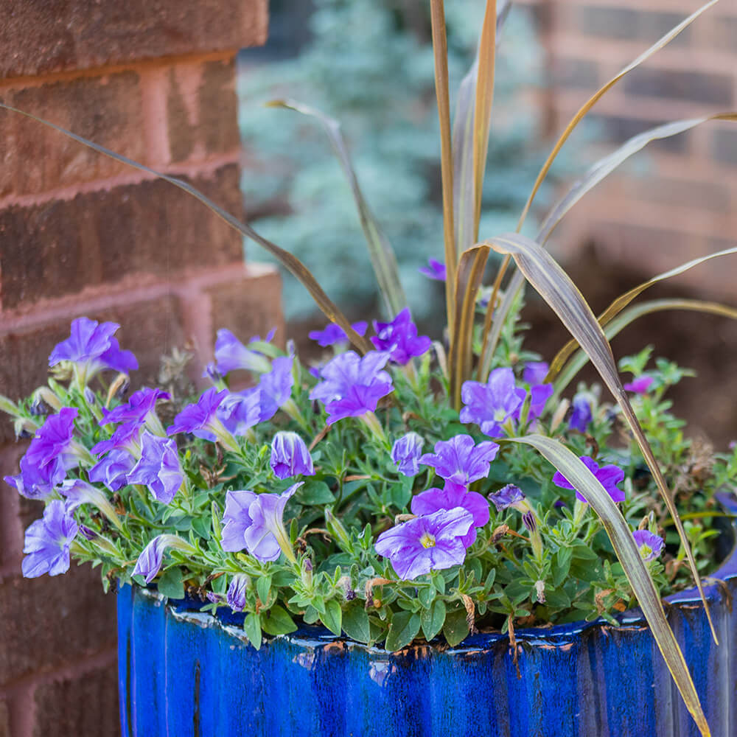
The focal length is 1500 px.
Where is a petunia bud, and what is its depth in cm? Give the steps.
Location: (290, 456)
Edge pixels: (276, 433), (303, 475)
Span in the image = √((303 - 276)² + (475 - 433)²) = 50 px
Actual span ≈ 2.6 cm
Depth = focal length × actual span / span in the image = 1500 × 2.6 / 50 = 78.0 cm
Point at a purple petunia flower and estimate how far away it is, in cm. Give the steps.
Location: (426, 542)
Edge pixels: (385, 557), (472, 525)
Span in the image = √((472 - 385)² + (557 - 525)²) = 93 px
Actual span ≈ 4.5 cm
Depth = focal length × actual span / span in the image = 1500 × 4.5 / 93 = 72.6 cm
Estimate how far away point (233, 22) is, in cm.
101.3
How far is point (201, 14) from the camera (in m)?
0.990
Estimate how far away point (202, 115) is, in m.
1.014
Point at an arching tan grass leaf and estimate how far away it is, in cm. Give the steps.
Location: (596, 351)
Edge pixels: (514, 233), (717, 640)
Span in the image = √((717 - 514)² + (640 - 233)²) = 455 px
Actual span ≈ 22.3 cm
Depth = focal length × actual span / span in the image = 1500 × 22.3 / 455 = 73.5 cm
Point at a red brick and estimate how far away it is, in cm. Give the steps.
Location: (202, 109)
Edge pixels: (197, 152), (207, 62)
Span in the image = √((207 - 197)² + (152 - 62)²) = 91 px
Actual span ≈ 6.1 cm
Depth = focal length × actual span / span in the image = 1500 × 6.1 / 91 = 100.5 cm
